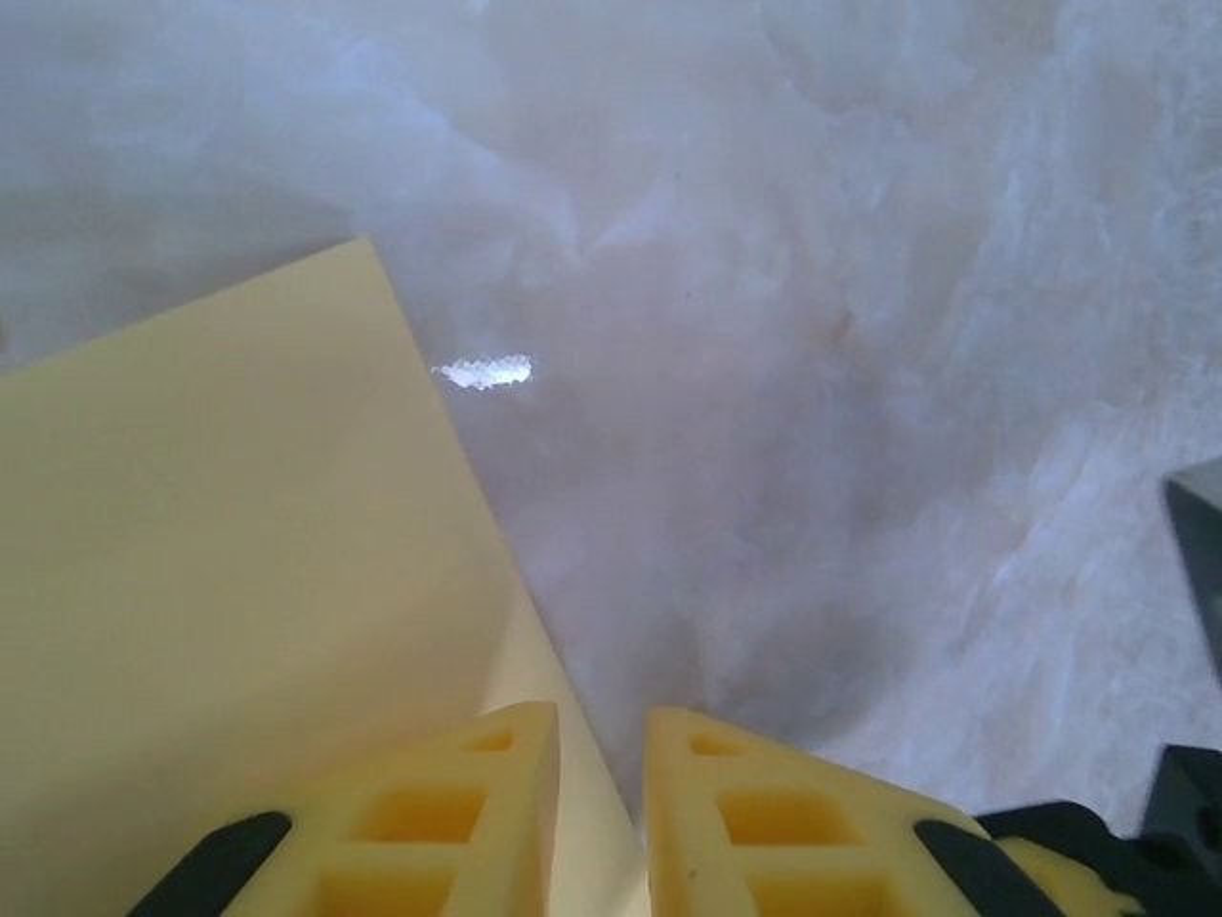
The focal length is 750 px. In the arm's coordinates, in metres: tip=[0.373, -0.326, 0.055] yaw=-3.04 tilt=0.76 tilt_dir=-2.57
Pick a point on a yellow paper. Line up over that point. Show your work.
Yellow paper: pixel (260, 587)
Going straight down, the gripper lands at: (462, 654)
Error right in the image ≈ -0.030 m
Error up in the image ≈ 0.016 m
Image right, in the arm's axes = (cos(yaw), sin(yaw)) = (cos(-3.04), sin(-3.04)) = (-0.995, -0.101)
Image up, in the arm's axes = (-sin(yaw), cos(yaw)) = (0.101, -0.995)
Move = error right × image right + error up × image up = -0.030 × (-0.995, -0.101) + 0.016 × (0.101, -0.995) = (0.031, -0.013) m
Target = tip + move = (0.373, -0.326) + (0.031, -0.013) = (0.404, -0.339) m
Distance to move = √(0.031² + (-0.013)²) = 0.034 m
Lined up already (within 0.02 m)? 0.034 ≥ 0.02, so no
